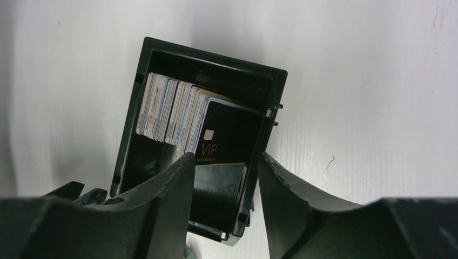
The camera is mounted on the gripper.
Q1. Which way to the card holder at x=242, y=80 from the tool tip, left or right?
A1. Right, as far as I can tell.

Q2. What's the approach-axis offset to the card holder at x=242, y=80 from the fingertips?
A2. 90mm or so.

